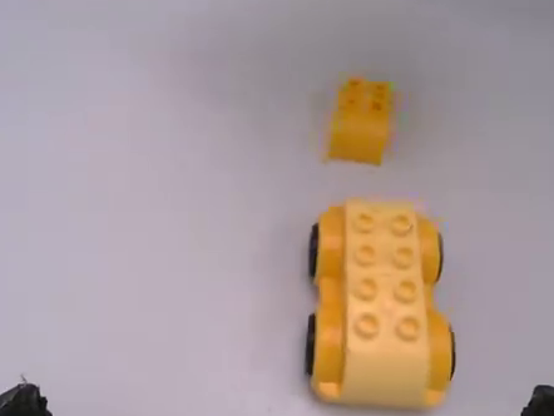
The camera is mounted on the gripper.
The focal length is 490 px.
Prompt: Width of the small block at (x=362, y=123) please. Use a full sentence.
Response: For the small block at (x=362, y=123), the width is 0.033 m.

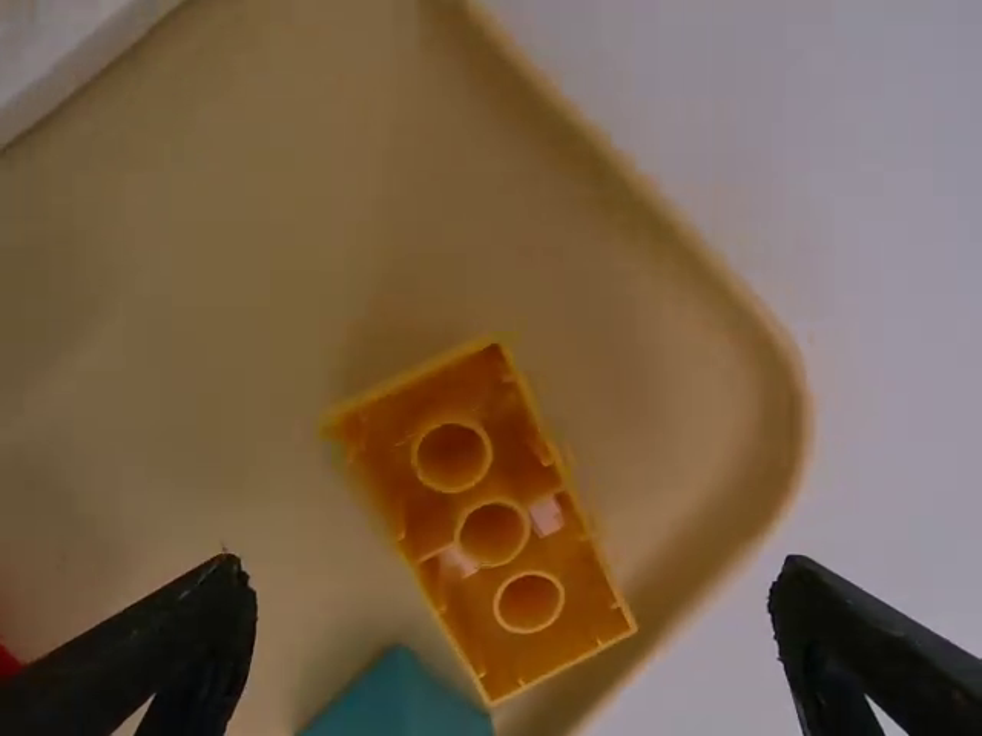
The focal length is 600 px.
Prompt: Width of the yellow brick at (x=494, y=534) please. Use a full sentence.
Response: For the yellow brick at (x=494, y=534), the width is 0.032 m.

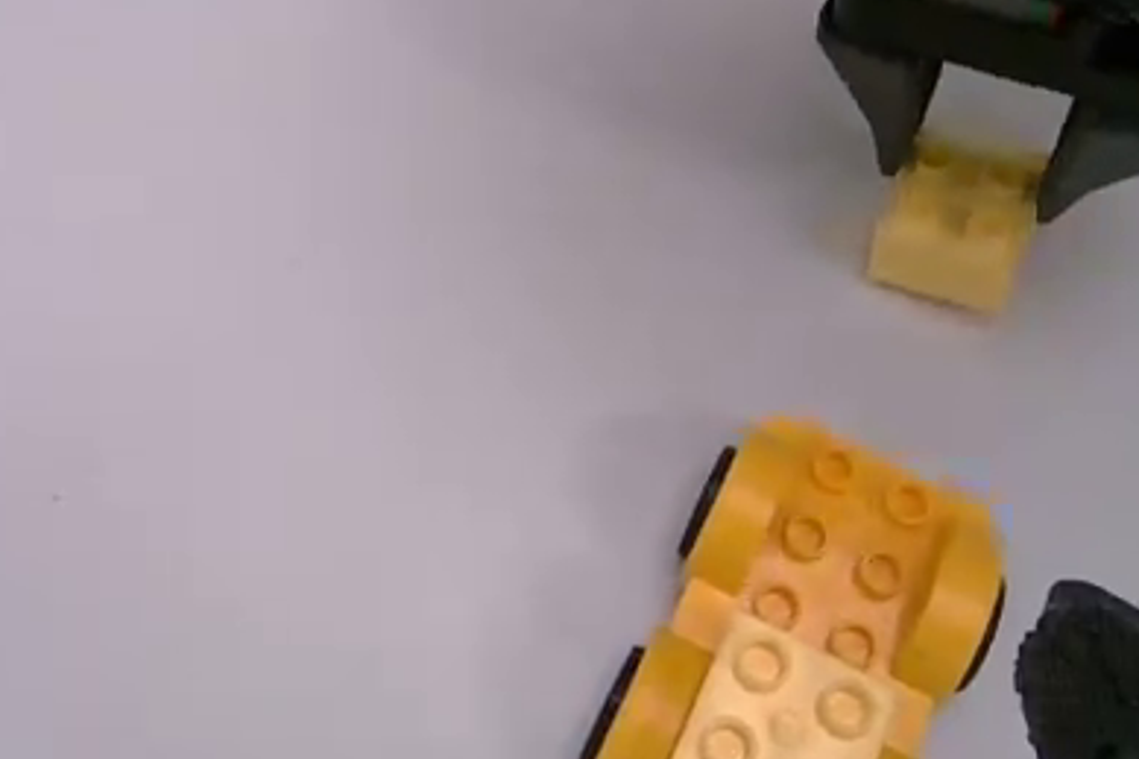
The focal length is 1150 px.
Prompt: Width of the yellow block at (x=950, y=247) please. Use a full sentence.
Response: For the yellow block at (x=950, y=247), the width is 0.032 m.

